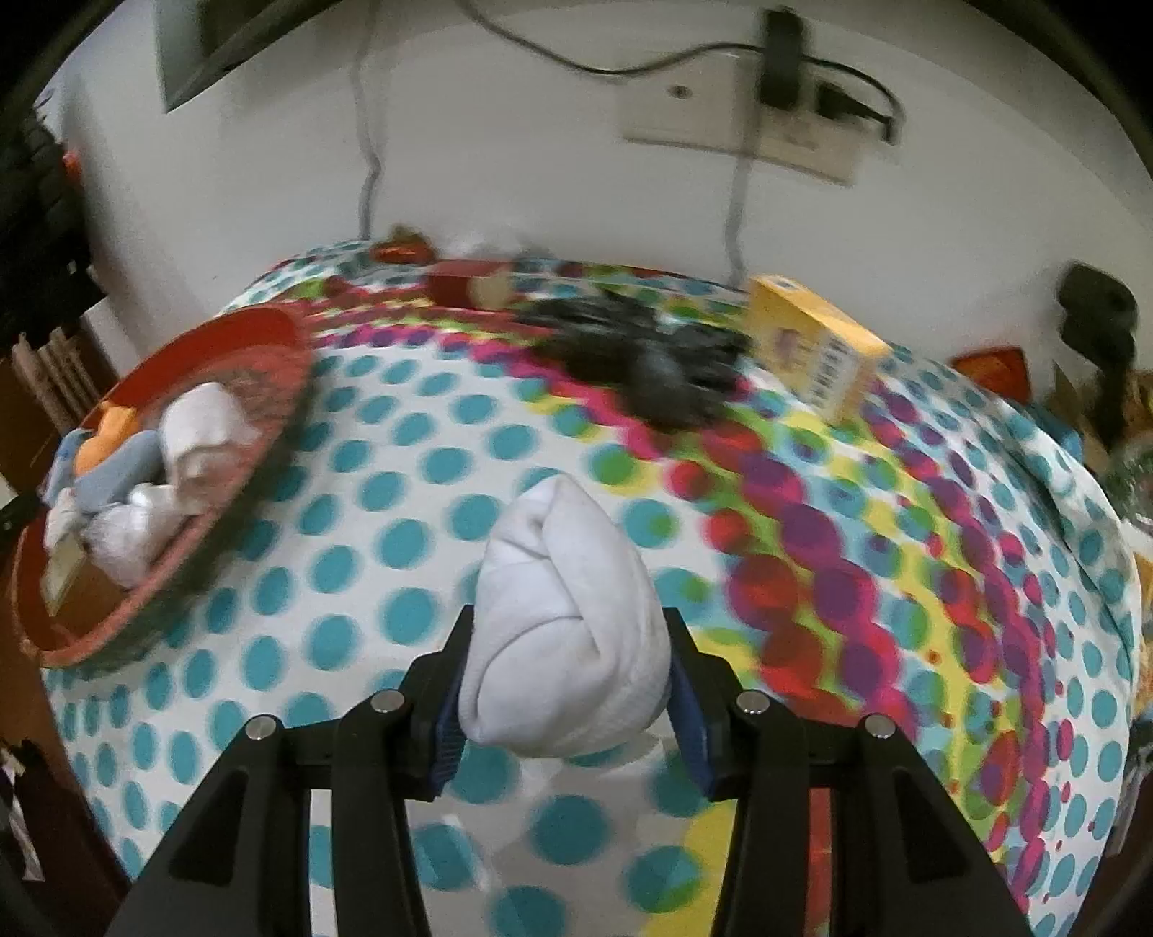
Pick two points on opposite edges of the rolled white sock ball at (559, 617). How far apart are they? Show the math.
True size ~ 3.9 cm
Edges: (474, 604), (667, 634)
Size in the image = sqrt((667 - 474)**2 + (634 - 604)**2) = 195 px
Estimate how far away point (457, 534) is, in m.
0.179
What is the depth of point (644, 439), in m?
0.209
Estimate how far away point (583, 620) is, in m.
0.076
